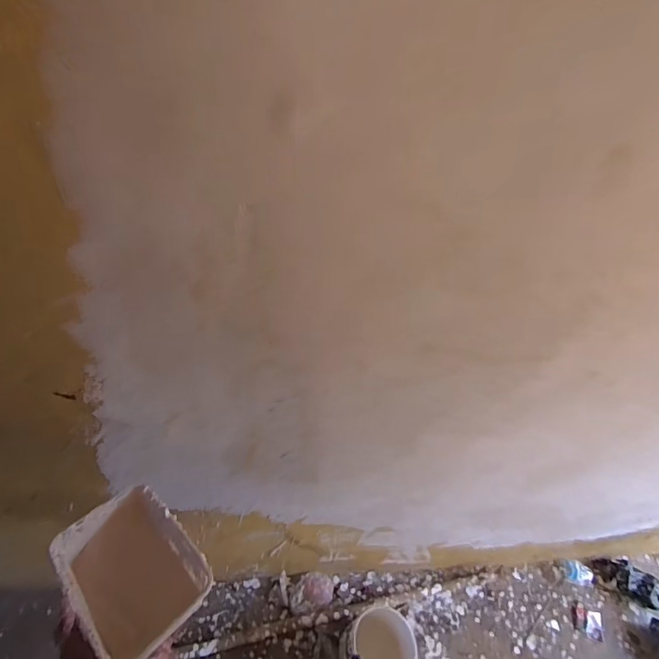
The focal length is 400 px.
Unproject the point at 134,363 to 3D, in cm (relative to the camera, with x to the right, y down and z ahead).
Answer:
(-25.6, 4.3, 51.3)

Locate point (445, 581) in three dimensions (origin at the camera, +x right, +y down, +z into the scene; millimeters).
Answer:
(378, 824, 1390)

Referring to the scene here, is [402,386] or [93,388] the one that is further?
[402,386]

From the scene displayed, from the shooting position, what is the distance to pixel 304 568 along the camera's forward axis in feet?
4.48

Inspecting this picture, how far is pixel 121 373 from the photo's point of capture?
0.52 meters

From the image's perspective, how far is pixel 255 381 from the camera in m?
0.57

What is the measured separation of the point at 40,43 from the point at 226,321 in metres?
0.30

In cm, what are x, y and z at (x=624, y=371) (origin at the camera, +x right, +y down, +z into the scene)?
(46.9, 6.5, 67.5)

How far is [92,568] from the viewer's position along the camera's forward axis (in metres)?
0.49

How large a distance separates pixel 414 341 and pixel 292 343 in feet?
0.54

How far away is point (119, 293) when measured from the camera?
0.43 meters

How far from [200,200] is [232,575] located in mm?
1282

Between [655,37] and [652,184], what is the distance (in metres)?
0.15

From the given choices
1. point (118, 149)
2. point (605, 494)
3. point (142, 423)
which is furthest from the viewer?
point (605, 494)

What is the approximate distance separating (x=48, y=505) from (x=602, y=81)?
1.01 meters

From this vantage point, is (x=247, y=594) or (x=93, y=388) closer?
(x=93, y=388)

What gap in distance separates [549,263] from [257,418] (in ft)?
1.50

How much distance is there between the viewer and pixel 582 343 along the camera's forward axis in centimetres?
59.2

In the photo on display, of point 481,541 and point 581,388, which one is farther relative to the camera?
point 481,541

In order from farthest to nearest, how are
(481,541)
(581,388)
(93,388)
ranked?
1. (481,541)
2. (581,388)
3. (93,388)

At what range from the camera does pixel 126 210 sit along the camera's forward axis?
0.36 metres

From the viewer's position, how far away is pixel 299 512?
3.090 feet

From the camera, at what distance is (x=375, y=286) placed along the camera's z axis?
17.87 inches
